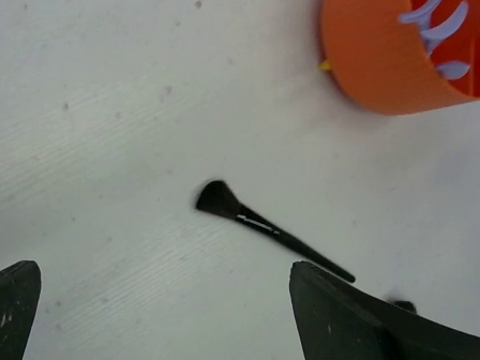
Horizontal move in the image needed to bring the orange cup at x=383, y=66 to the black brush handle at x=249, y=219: left.
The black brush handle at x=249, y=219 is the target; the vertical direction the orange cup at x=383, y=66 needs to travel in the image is down.
